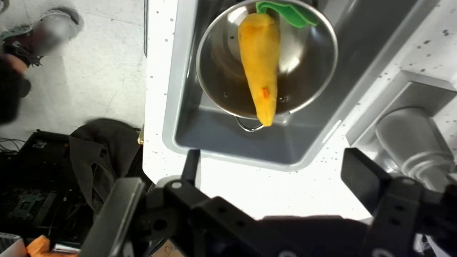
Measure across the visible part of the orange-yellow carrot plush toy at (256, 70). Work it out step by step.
Actual size ≈ 3.3 cm
Endpoints: (244, 70), (277, 70)
Apparent size = 277 − 244 = 33 px
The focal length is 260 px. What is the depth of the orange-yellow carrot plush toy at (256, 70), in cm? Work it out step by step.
Depth = focal length × actual size / apparent size = 260 × 3.3 / 33 = 26.0 cm
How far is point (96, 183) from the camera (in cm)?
89.9
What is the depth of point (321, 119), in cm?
30.6
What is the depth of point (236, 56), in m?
0.29
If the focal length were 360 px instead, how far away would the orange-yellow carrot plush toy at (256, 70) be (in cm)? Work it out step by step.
Depth = focal length × actual size / apparent size = 360 × 3.3 / 33 = 36.0 cm
